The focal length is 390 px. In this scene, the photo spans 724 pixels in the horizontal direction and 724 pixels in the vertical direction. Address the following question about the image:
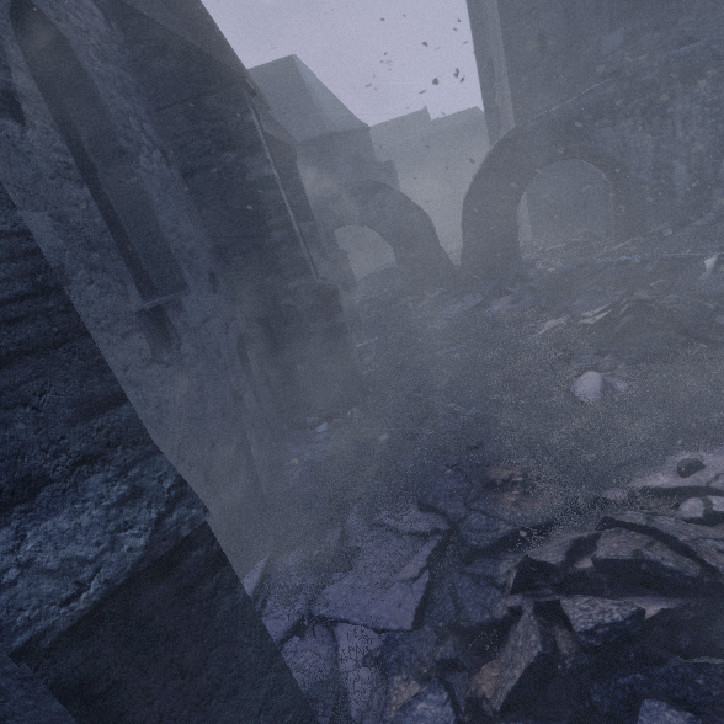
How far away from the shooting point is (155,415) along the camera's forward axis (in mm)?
3468

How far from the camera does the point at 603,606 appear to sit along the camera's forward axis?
6.70 ft

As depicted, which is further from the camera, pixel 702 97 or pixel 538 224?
pixel 538 224

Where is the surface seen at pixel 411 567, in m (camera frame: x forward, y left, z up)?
(3.09, -0.40, -1.62)

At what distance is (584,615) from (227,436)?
3.78 m

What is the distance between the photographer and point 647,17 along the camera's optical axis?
12321 mm

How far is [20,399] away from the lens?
1315 millimetres

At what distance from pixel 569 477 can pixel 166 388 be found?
3.82 m

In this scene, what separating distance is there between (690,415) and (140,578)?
4.54 metres

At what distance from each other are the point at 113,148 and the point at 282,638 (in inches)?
193

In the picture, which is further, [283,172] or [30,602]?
[283,172]

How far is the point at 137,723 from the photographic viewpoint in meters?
1.39

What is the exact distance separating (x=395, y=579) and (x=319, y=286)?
4.23 metres

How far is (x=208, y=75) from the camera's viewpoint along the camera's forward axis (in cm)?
509

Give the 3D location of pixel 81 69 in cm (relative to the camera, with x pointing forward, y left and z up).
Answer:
(392, 271, 283)

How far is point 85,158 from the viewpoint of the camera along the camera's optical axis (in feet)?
13.4

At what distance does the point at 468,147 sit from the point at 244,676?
42461 mm

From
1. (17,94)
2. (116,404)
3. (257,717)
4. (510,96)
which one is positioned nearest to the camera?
(116,404)

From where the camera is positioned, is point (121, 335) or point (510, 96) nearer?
point (121, 335)

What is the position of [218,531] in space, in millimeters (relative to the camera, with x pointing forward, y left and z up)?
(3884, 1397, -1656)

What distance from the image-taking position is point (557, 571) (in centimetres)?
234

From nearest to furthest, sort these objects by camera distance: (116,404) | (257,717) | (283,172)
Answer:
(116,404) → (257,717) → (283,172)

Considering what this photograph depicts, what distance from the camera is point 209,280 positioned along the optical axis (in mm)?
5398
